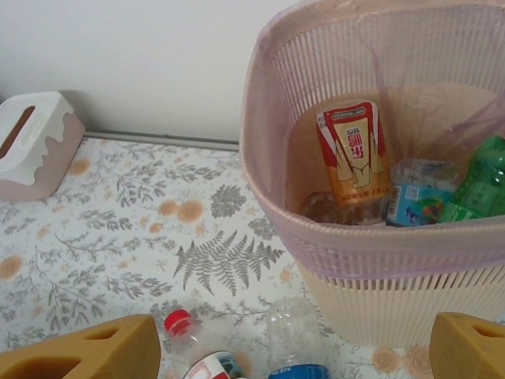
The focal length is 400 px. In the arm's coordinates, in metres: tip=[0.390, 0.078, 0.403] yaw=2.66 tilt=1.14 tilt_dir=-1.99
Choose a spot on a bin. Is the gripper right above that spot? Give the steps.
Bin: pixel (302, 201)
Where the gripper would land: below the image
Error right in the image ~ -0.024 m
Error up in the image ~ 0.213 m
Image right, in the arm's axes = (cos(yaw), sin(yaw)) = (cos(2.66), sin(2.66)) = (-0.886, 0.463)
Image up, in the arm's axes = (-sin(yaw), cos(yaw)) = (-0.463, -0.886)
Move = error right * image right + error up * image up = -0.024 * (-0.886, 0.463) + 0.213 * (-0.463, -0.886) = (-0.077, -0.200) m
Target = tip + move = (0.390, 0.078) + (-0.077, -0.200) = (0.313, -0.122) m
Length of the move = sqrt((-0.077)**2 + (-0.200)**2) = 0.214 m
Lined up (within 0.02 m)? 0.214 >= 0.02, so no
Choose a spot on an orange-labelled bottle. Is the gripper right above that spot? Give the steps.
Orange-labelled bottle: pixel (352, 150)
Where the gripper would land: below the image
Error right in the image ~ 0.029 m
Error up in the image ~ 0.219 m
Image right, in the arm's axes = (cos(yaw), sin(yaw)) = (cos(2.66), sin(2.66)) = (-0.886, 0.463)
Image up, in the arm's axes = (-sin(yaw), cos(yaw)) = (-0.463, -0.886)
Move = error right * image right + error up * image up = 0.029 * (-0.886, 0.463) + 0.219 * (-0.463, -0.886) = (-0.127, -0.181) m
Target = tip + move = (0.390, 0.078) + (-0.127, -0.181) = (0.263, -0.103) m
Length of the move = sqrt((-0.127)**2 + (-0.181)**2) = 0.221 m
Lined up (within 0.02 m)? 0.221 >= 0.02, so no
